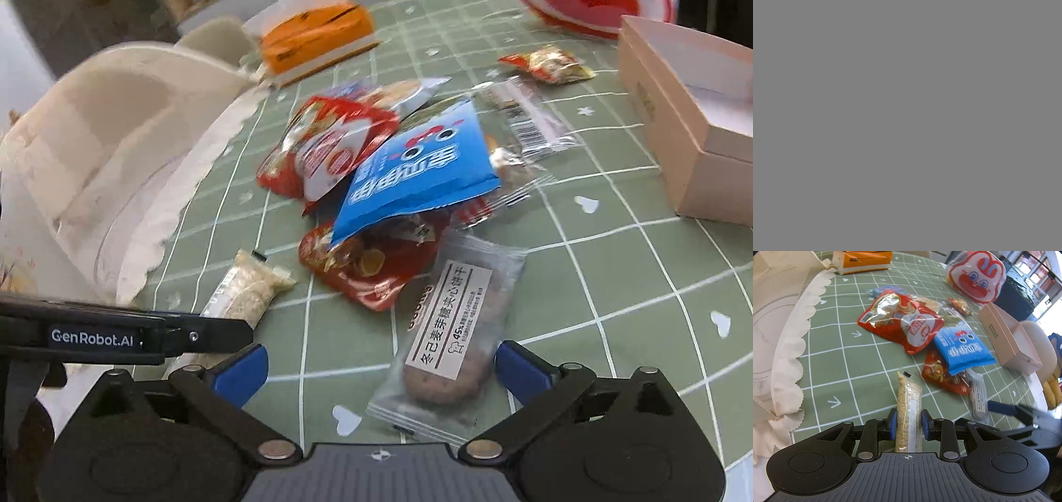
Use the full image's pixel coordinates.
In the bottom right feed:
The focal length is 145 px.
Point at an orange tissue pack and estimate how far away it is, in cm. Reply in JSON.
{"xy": [865, 260], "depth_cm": 27.2}
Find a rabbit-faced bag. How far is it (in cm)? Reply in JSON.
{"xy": [977, 276], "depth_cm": 36.0}
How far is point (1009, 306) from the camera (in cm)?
151.7
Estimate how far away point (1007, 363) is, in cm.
29.9
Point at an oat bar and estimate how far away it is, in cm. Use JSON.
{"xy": [908, 405], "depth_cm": 13.8}
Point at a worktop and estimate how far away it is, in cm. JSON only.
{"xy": [845, 358], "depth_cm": 18.0}
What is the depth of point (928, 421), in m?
0.111
